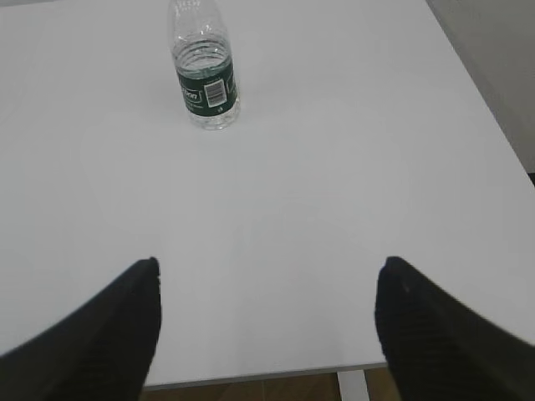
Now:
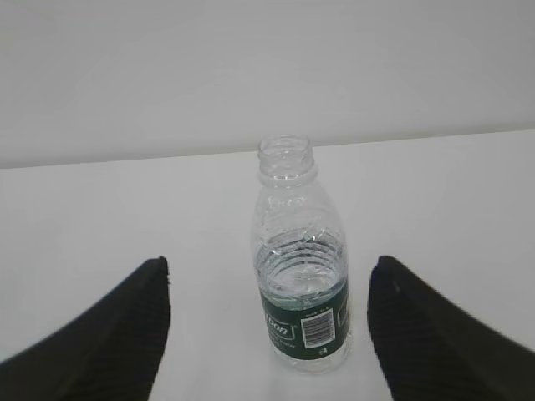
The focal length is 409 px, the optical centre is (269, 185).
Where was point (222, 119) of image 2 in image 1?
out of view
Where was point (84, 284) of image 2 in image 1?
[37, 93]
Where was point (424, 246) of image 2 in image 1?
[288, 53]
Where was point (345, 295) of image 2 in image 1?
[231, 72]
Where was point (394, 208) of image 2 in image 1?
[270, 29]
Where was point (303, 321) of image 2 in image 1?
[205, 86]
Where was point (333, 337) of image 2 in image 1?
[225, 100]
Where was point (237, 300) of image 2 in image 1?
[161, 95]
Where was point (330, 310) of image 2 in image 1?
[221, 79]
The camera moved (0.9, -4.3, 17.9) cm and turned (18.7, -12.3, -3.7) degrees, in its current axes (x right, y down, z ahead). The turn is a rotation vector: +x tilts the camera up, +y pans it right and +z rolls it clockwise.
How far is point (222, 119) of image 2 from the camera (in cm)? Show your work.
Same point in image 1: out of view, so can't triangulate
Depth by eye ≈ 53.9 cm
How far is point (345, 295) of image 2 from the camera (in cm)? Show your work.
Same point in image 1: (231, 72)
Lens distortion: small
With the camera's turn undone = (231, 72) rotated by (-18.7, 12.3, 3.7) degrees = (323, 209)
Parallax in y = 209 - 295 = -86 px
Pixels from centre = 209 - 185 = 24 px
Depth = (focal length · move down - pixels from centre · move ahead) / parallax = (409 · (-4.3) - 24 · 17.9) / (-86) = (-1758.7 - 429.6) / (-86) = -2188.3 / (-86) = 25.4 cm
